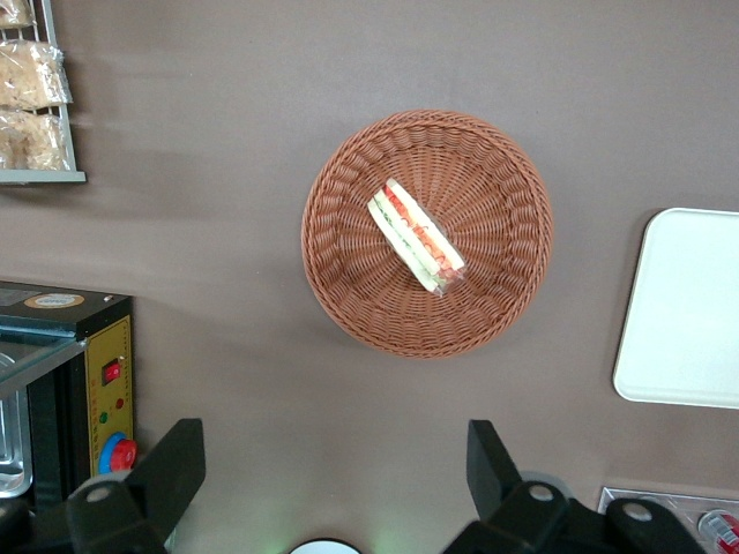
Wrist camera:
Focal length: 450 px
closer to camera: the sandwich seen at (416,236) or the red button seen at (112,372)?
The sandwich
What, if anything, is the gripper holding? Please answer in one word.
Nothing
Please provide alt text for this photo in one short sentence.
A wrapped sandwich lies in a round wicker basket on a grey surface, with a white tray to the right.
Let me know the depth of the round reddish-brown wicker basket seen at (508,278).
558 mm
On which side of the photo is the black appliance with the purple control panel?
The left; its panel is yellow.
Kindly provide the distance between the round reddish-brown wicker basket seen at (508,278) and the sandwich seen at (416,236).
149 mm
